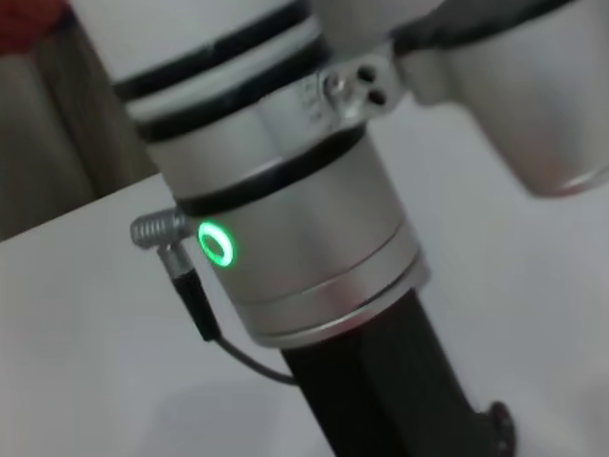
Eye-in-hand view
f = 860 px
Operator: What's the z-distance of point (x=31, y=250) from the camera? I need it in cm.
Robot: 69.5
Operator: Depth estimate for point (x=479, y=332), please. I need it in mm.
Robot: 519
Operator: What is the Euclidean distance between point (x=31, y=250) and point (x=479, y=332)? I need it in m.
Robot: 0.371
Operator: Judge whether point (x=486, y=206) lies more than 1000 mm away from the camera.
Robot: No
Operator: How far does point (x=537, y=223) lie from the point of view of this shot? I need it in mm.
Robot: 584
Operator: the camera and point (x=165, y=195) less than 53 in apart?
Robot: Yes
